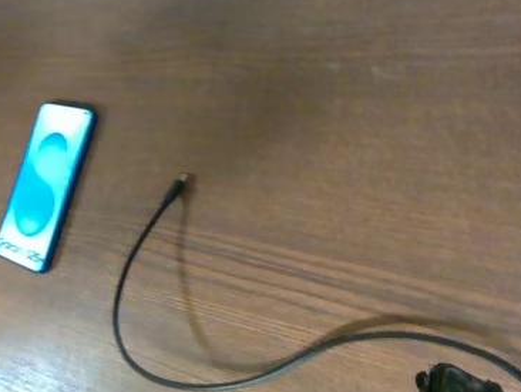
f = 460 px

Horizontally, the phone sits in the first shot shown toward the left.
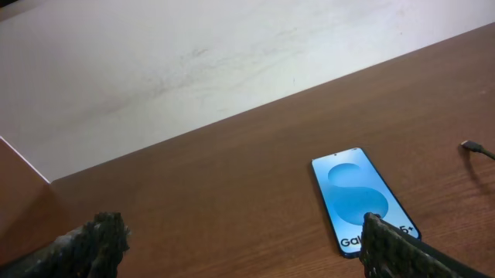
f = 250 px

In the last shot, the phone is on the right.
